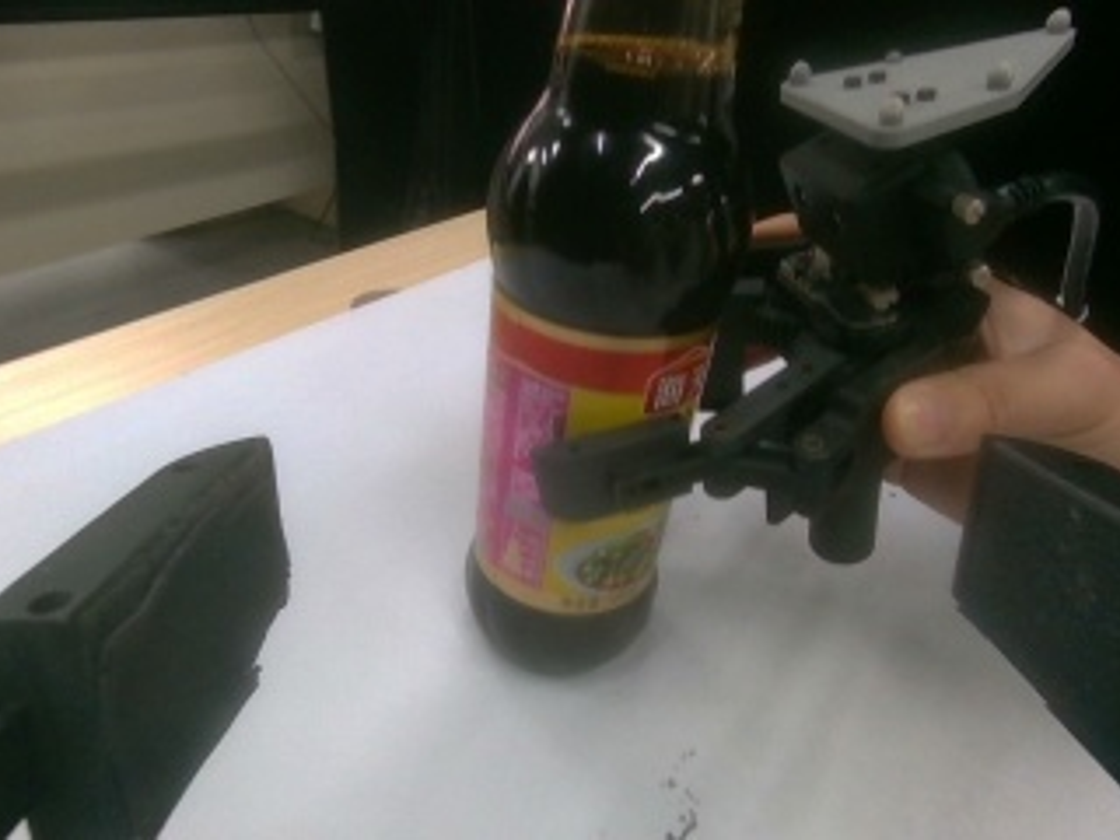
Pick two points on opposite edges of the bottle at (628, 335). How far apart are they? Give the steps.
True span ≈ 5.4 cm
Edges: (491, 327), (707, 340)
Apparent span = √((707 − 491)² + (340 − 327)²) = 216 px
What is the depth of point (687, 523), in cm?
32.4
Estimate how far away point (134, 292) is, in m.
1.82
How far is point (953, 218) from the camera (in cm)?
17.0
